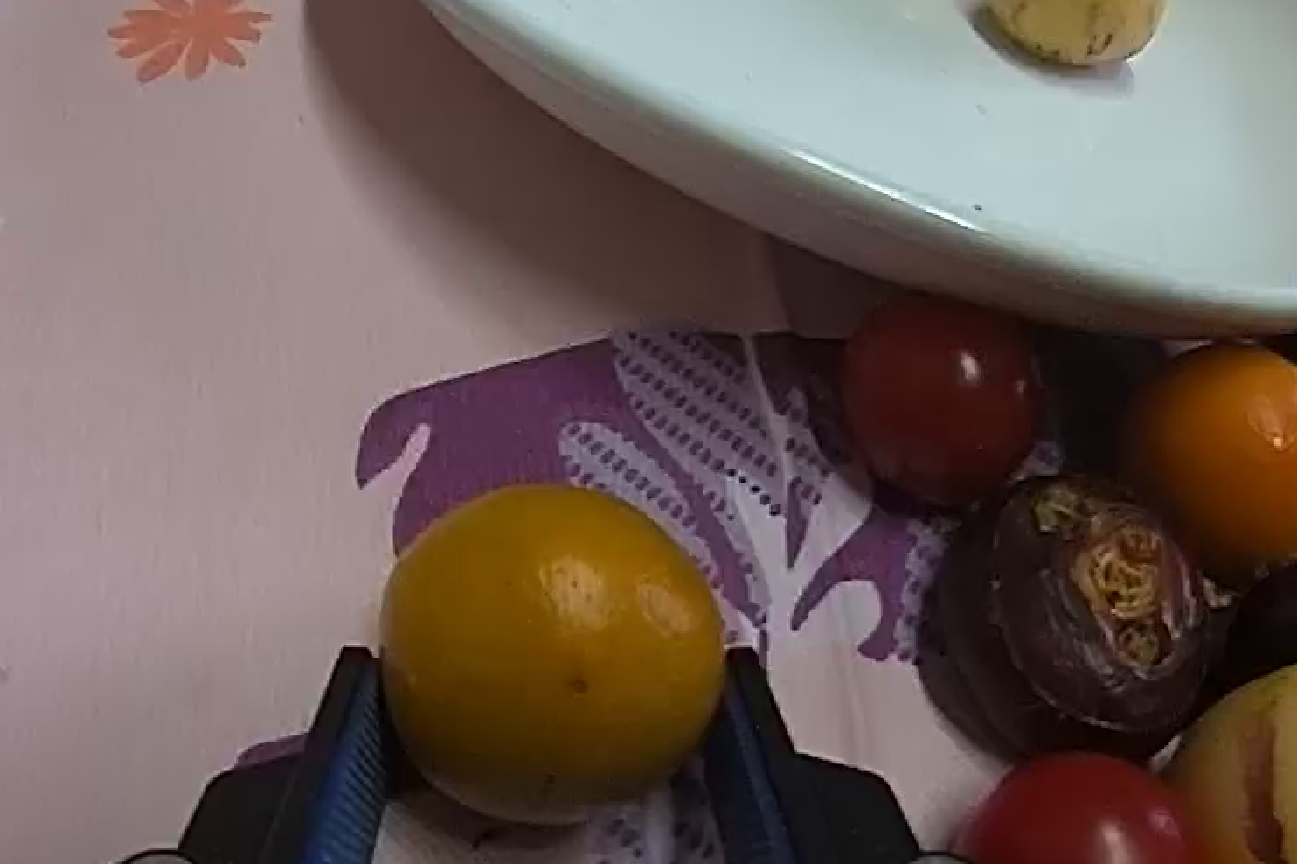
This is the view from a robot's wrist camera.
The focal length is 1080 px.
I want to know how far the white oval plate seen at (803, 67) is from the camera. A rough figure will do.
Approximately 20 centimeters.

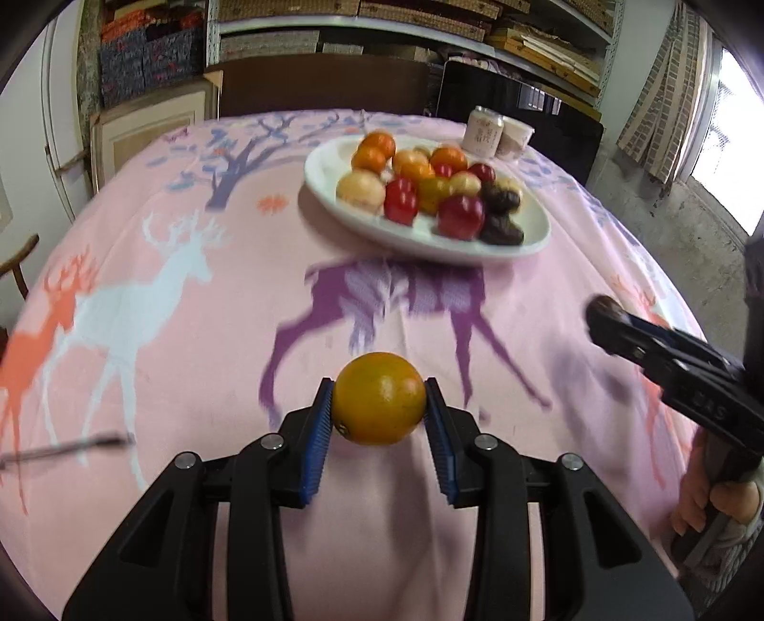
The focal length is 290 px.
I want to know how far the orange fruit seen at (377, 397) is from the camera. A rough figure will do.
Approximately 10 centimeters.

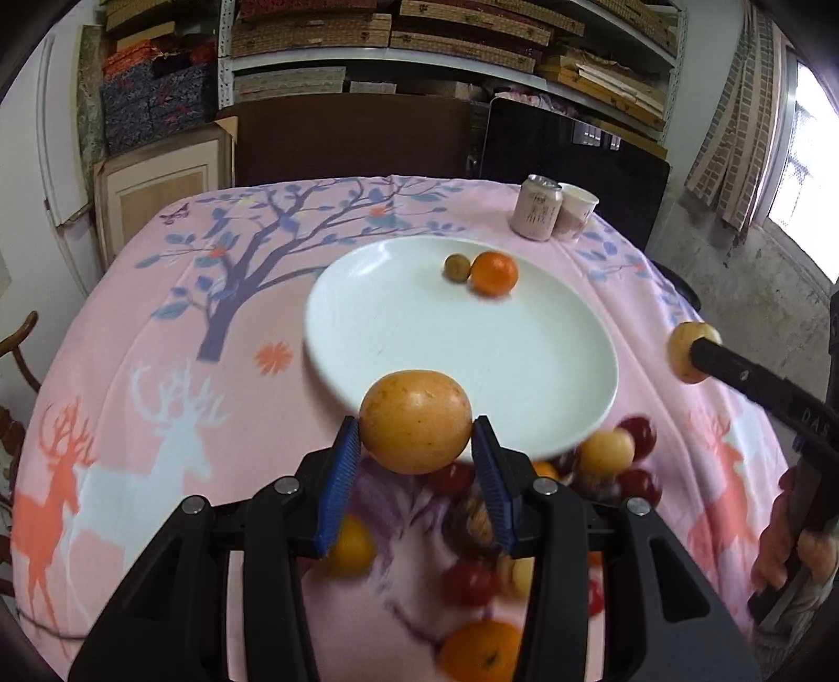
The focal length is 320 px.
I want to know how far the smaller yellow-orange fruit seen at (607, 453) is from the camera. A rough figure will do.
Approximately 18 centimeters.

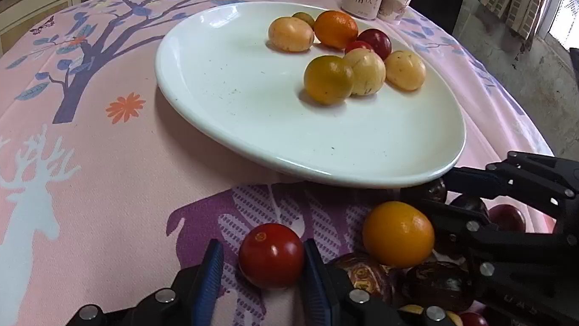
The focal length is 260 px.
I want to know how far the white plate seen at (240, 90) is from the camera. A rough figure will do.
Approximately 18 centimeters.

